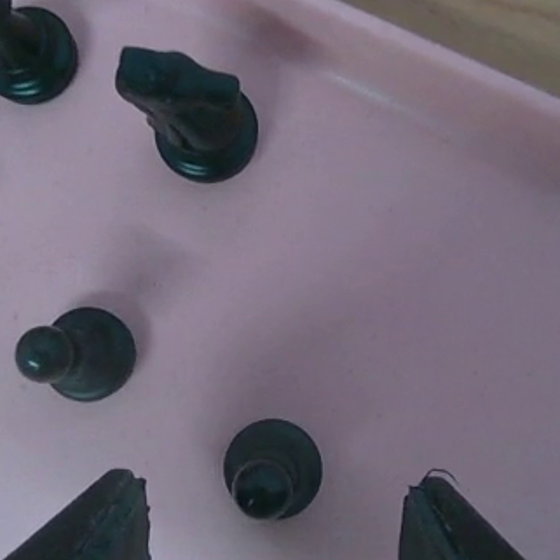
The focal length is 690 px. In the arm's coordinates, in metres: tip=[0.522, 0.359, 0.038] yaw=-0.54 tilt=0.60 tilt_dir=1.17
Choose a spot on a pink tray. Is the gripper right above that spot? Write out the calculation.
Pink tray: pixel (552, 377)
Where the gripper would land: (280, 513)
Error right in the image ≈ 0.043 m
Error up in the image ≈ 0.019 m
Image right, in the arm's axes = (cos(yaw), sin(yaw)) = (cos(-0.54), sin(-0.54)) = (0.858, -0.514)
Image up, in the arm's axes = (-sin(yaw), cos(yaw)) = (0.514, 0.858)
Move = error right · image right + error up · image up = 0.043 · (0.858, -0.514) + 0.019 · (0.514, 0.858) = (0.047, -0.006) m
Goal = tip + move = (0.522, 0.359) + (0.047, -0.006) = (0.569, 0.353) m
Length of the move = √(0.047² + (-0.006)²) = 0.047 m
Lined up (within 0.02 m)? 0.047 ≥ 0.02, so no
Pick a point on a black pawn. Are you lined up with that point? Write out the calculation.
Black pawn: pixel (273, 473)
Where the gripper would land: (280, 513)
Error right in the image ≈ -0.001 m
Error up in the image ≈ 0.005 m
Image right, in the arm's axes = (cos(yaw), sin(yaw)) = (cos(-0.54), sin(-0.54)) = (0.858, -0.514)
Image up, in the arm's axes = (-sin(yaw), cos(yaw)) = (0.514, 0.858)
Move = error right · image right + error up · image up = -0.001 · (0.858, -0.514) + 0.005 · (0.514, 0.858) = (0.002, 0.005) m
Goal = tip + move = (0.522, 0.359) + (0.002, 0.005) = (0.524, 0.364) m
Length of the move = √(0.002² + 0.005²) = 0.005 m
Lined up (within 0.02 m)? 0.005 < 0.02, so yes
